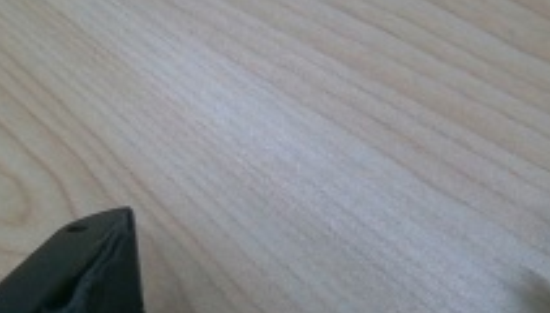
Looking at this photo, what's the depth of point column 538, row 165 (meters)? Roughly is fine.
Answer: 0.12 m or so.
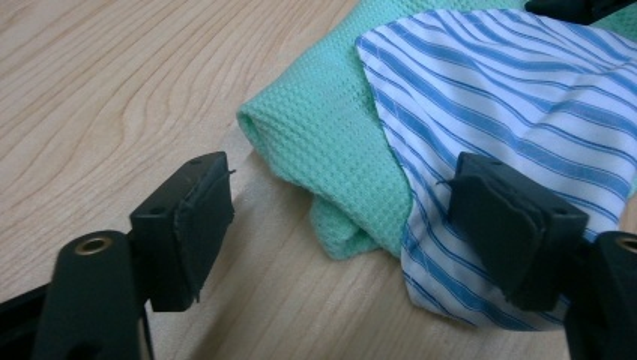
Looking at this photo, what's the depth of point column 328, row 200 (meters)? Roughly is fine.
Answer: 0.10 m or so.
